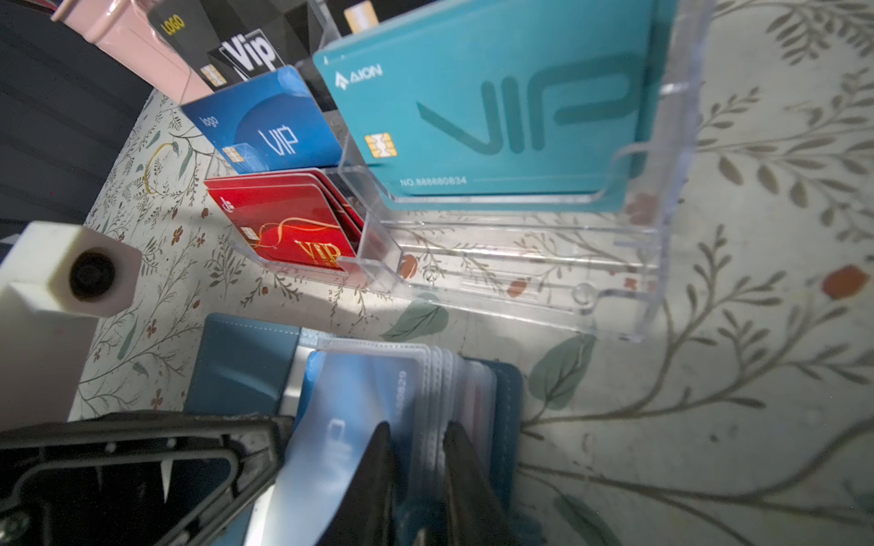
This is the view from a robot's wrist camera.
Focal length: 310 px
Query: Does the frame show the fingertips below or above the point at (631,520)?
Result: above
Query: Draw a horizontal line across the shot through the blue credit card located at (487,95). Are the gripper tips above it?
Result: no
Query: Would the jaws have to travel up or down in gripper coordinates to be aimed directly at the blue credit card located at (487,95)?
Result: up
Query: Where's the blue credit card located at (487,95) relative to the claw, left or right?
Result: right
